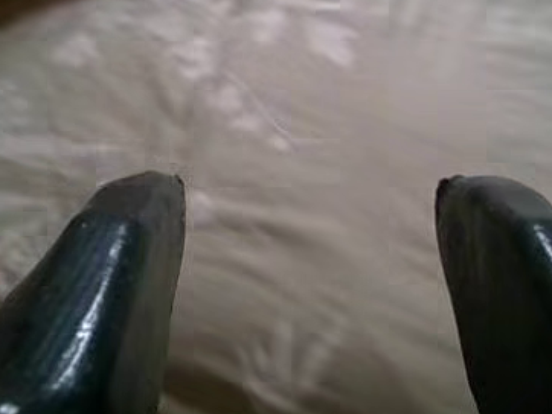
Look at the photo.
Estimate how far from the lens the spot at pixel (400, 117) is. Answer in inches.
14.3 in or so.
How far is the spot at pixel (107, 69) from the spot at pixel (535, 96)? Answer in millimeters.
269 mm
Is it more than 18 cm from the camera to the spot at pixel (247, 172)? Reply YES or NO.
YES.
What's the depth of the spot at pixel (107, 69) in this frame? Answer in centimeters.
Approximately 38.4 cm.
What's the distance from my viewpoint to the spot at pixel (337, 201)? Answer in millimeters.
Somewhere near 337 mm.
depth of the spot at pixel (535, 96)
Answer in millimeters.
Somewhere near 367 mm.
